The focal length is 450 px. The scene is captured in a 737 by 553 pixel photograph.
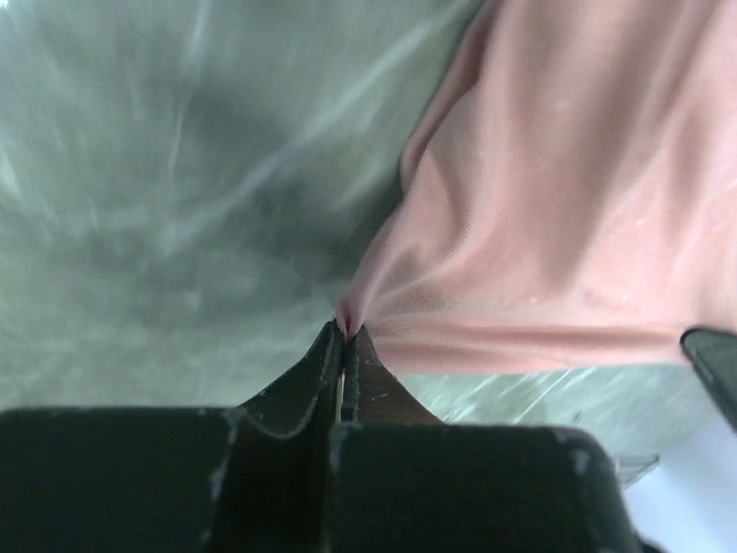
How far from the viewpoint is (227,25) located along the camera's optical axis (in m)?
0.098

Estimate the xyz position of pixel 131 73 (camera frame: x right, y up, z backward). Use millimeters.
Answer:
(-51, 45, -97)

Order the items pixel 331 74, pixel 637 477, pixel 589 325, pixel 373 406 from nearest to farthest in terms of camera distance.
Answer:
1. pixel 373 406
2. pixel 331 74
3. pixel 589 325
4. pixel 637 477

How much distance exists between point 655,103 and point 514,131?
58mm

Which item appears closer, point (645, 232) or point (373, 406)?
point (373, 406)

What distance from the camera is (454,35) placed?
0.390 feet

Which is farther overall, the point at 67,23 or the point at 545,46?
the point at 545,46

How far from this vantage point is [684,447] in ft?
2.283

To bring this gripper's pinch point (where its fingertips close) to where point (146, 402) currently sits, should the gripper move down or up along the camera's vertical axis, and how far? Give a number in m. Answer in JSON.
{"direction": "down", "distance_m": 0.028}

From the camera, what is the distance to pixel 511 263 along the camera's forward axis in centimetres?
17.4

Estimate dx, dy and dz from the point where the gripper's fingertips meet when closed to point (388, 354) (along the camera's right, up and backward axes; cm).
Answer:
(1.5, -1.2, -3.1)

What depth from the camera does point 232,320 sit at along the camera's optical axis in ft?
0.514

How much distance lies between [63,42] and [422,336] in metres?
0.141

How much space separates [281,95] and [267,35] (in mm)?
14

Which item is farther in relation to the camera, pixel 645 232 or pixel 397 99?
pixel 645 232

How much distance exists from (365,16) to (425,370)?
13.6 cm

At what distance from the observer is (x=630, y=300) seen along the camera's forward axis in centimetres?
22.0

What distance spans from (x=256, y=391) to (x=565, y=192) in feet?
0.480

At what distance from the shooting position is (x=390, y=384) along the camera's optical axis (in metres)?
0.093

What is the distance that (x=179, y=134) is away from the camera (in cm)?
10.9

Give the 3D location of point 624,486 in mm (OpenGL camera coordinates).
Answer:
(417, -335, -721)

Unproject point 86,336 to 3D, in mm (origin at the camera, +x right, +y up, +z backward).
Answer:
(-86, -18, -138)

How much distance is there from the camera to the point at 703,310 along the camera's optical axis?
0.245 m

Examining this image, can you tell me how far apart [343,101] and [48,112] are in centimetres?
6.7

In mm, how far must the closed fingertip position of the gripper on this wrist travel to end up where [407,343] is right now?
39

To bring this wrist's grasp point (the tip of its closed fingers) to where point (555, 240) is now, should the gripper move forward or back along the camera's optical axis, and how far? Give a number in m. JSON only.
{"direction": "forward", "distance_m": 0.029}

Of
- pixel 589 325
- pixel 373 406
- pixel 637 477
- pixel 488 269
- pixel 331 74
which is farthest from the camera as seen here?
pixel 637 477
